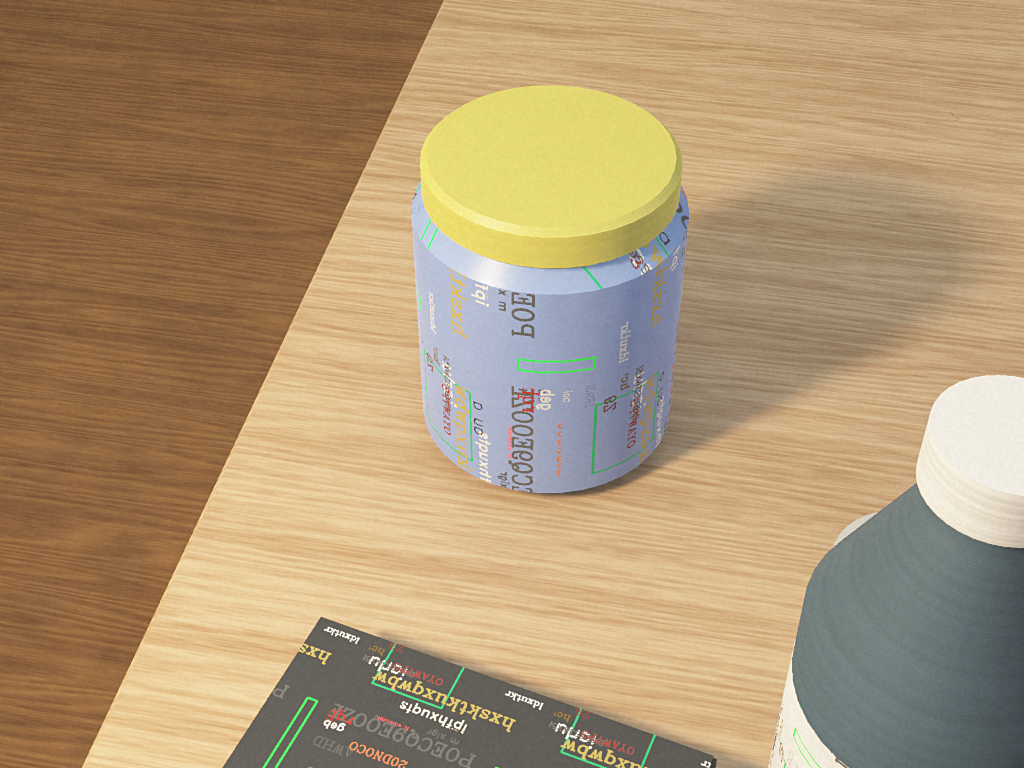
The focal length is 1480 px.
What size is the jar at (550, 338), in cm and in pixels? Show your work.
Physical size ≈ 13.1 cm
Opposite edges: (550, 85), (550, 492)
Apparent size = 492 - 85 = 407 px
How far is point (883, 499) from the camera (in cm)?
49.2
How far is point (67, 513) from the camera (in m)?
1.52
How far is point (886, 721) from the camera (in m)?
0.28
